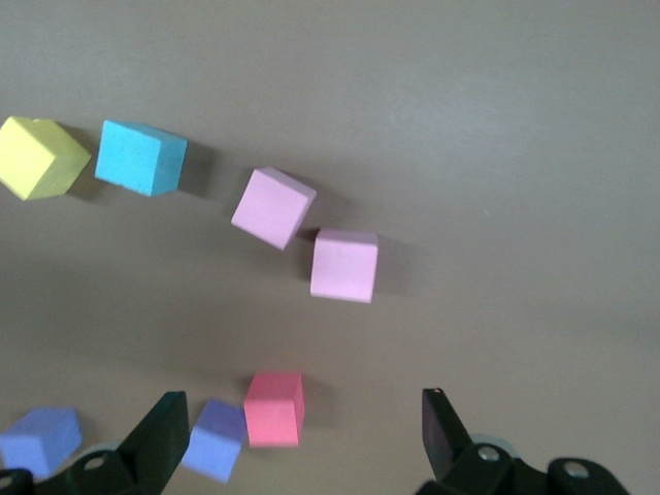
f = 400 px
OK, so which way does the pink cube at column 344, row 262 need to be slid to line up with the gripper, left or right in this view?
left
Does the pink block at column 273, row 205 lie off the gripper's aim line by more than 4cm? (yes/no)
yes
Would moving the gripper ahead by 12cm carry its fingertips past the pink cube at column 344, row 262? (yes/no)
no
moving the gripper 13cm forward: do the fingertips end up past the pink block at column 273, row 205? (yes/no)
no
